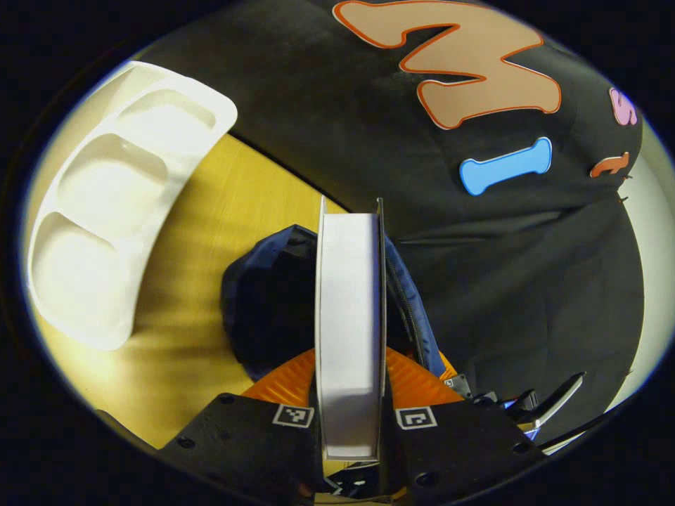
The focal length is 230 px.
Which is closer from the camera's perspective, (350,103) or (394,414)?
(394,414)

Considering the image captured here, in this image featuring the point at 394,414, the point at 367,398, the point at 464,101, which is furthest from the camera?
the point at 464,101

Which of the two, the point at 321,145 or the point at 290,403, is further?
the point at 321,145

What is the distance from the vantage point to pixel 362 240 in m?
0.115

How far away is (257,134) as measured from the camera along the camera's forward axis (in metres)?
0.355

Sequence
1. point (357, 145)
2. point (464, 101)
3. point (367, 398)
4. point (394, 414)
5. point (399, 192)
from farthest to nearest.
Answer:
point (399, 192)
point (357, 145)
point (464, 101)
point (367, 398)
point (394, 414)

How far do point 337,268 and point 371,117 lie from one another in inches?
13.48

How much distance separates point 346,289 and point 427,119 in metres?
0.372

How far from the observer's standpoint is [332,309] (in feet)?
0.340

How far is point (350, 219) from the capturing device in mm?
119

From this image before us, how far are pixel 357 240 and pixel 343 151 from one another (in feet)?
1.190

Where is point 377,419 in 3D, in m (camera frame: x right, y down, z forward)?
(0.018, 0.096, 0.083)

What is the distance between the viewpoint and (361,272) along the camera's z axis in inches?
4.30

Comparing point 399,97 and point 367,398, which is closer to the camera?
point 367,398

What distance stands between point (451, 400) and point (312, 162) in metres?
0.482

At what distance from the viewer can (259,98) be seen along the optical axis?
26.7 centimetres

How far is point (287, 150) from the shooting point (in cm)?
40.3

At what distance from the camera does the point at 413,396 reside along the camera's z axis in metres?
0.074

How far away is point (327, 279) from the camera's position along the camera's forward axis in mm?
109

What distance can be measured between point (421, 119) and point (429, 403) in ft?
1.382

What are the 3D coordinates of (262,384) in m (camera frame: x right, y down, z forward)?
(-0.037, 0.070, 0.086)

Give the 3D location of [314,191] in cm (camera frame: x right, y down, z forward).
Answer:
(-5.9, -17.3, 54.0)

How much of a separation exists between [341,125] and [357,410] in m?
0.424
